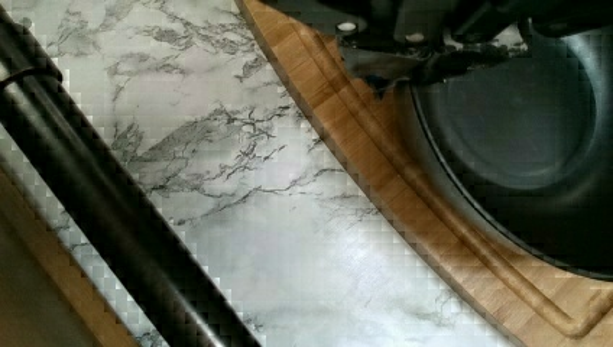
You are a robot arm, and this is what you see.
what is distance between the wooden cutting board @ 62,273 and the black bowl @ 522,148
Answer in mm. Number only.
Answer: 231
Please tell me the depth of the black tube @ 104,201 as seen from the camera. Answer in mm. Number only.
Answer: 139
